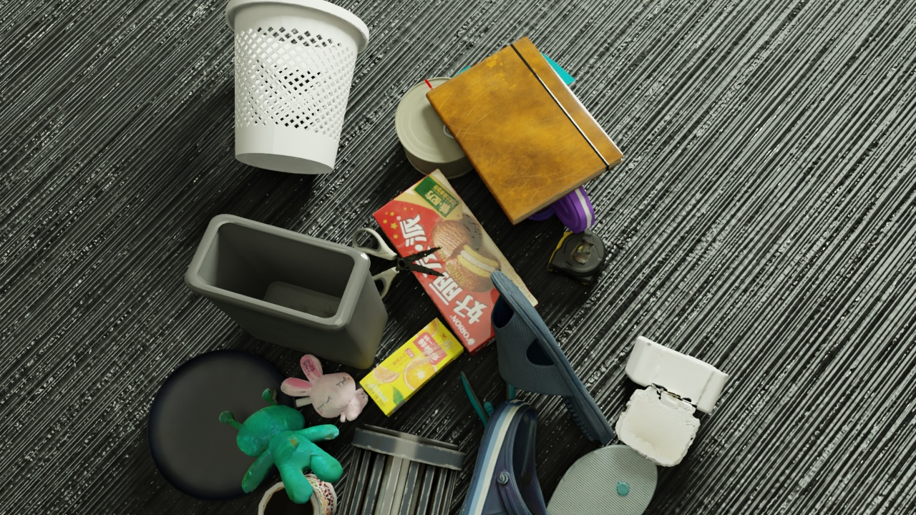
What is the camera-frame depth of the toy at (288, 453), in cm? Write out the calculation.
Opposite edges: (219, 415), (342, 473)
Actual span across the view ≈ 16.7 cm
Span in the image = √((342 - 219)² + (473 - 415)²) = 136 px
Focal length ≈ 660 px
Distance = focal length · actual span / span in the image = 660 · 16.7 / 136 = 81.0 cm
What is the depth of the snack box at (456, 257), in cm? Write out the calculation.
Opposite edges: (392, 199), (492, 339)
Actual span across the view ≈ 23.6 cm
Span in the image = √((492 - 392)² + (339 - 199)²) = 172 px
Distance = focal length · actual span / span in the image = 660 · 23.6 / 172 = 90.6 cm
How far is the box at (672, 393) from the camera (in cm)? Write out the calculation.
Opposite edges: (693, 357), (645, 458)
Actual span across the view ≈ 13.9 cm
Span in the image = √((693 - 645)² + (458 - 357)²) = 112 px
Distance = focal length · actual span / span in the image = 660 · 13.9 / 112 = 81.9 cm
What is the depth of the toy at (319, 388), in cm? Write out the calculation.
Opposite edges: (287, 378), (355, 419)
Actual span across the view ≈ 10.4 cm
Span in the image = √((355 - 287)² + (419 - 378)²) = 79 px
Distance = focal length · actual span / span in the image = 660 · 10.4 / 79 = 86.9 cm
